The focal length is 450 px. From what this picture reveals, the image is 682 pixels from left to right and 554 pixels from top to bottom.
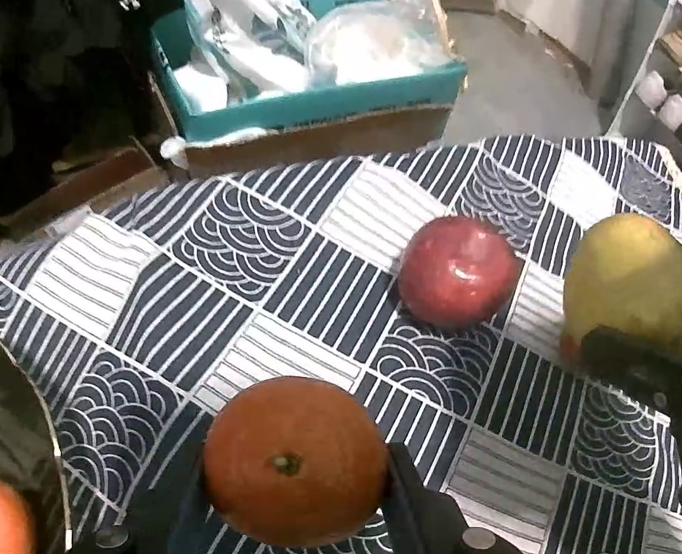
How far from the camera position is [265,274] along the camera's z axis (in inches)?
11.32

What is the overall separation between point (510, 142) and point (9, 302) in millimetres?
424

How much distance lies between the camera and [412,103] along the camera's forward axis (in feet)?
1.711

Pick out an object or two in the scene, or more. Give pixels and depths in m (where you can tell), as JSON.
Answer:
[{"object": "pear", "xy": [632, 285], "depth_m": 0.134}, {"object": "patterned tablecloth", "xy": [149, 311], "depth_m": 0.248}, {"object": "teal box", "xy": [317, 95], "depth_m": 0.452}, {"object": "dark bowl", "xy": [32, 399]}, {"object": "red apple", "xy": [460, 282], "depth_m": 0.246}]

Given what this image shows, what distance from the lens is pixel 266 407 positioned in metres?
0.098

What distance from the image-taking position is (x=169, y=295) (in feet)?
0.847

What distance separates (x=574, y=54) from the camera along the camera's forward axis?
56.54 inches

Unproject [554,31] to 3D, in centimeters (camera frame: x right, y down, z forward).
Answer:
(86.5, -99.9, 145.4)

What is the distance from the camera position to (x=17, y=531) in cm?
15.3

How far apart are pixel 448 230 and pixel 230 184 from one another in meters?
0.155

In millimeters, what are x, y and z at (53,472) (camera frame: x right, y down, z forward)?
(-163, 108, 200)

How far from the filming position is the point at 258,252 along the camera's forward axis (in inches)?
11.61

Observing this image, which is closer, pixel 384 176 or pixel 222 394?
pixel 222 394

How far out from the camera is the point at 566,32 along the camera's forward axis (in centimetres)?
141.1

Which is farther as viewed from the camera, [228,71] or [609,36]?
[609,36]

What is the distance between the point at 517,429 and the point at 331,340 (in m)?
0.133

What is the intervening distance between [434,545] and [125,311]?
0.232 meters
